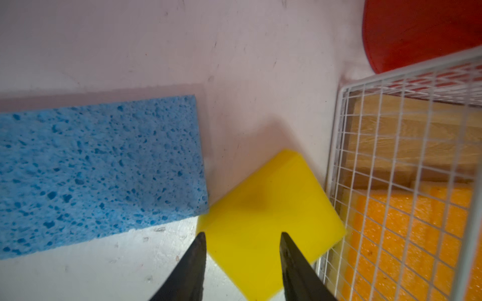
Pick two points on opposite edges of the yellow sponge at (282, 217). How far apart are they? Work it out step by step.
Physical size: about 8.5 cm
Opposite edges: (221, 268), (321, 187)
Size in the image = sqrt((321 - 221)^2 + (268 - 187)^2) = 129 px
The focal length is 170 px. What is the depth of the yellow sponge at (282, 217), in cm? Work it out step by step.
Distance from the camera = focal length * physical size / size in the image = 170 * 8.5 / 129 = 11.2 cm
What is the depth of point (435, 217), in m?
0.135
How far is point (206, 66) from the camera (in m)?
0.116
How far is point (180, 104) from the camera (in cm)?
10.4
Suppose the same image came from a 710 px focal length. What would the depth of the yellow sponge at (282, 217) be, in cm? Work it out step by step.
Distance from the camera = focal length * physical size / size in the image = 710 * 8.5 / 129 = 46.8 cm
